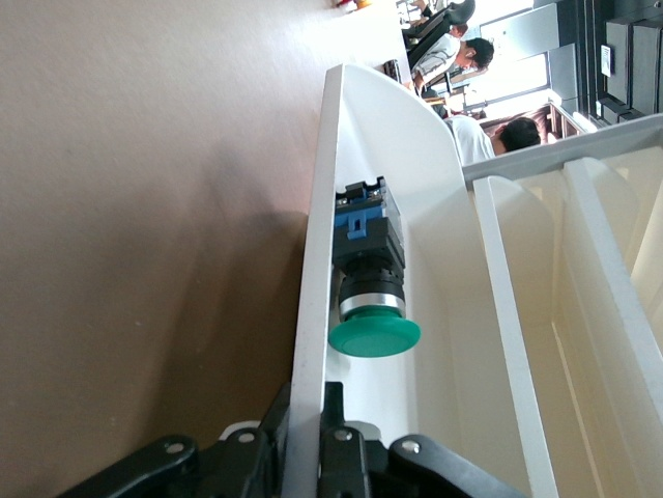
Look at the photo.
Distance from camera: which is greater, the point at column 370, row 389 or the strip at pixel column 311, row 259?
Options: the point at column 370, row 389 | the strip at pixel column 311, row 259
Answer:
the point at column 370, row 389
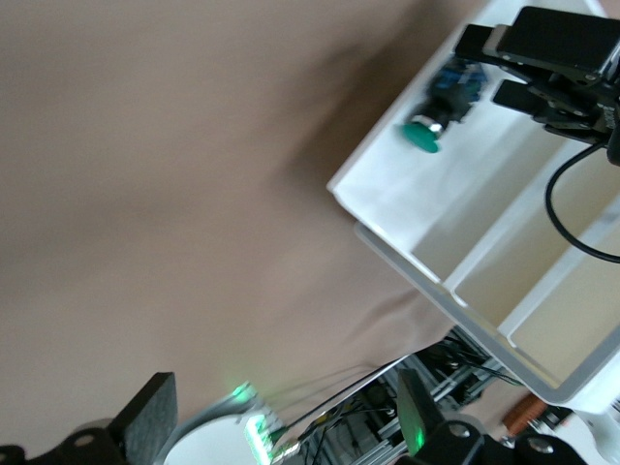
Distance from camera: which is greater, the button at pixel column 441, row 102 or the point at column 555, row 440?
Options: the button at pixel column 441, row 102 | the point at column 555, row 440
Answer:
the button at pixel column 441, row 102
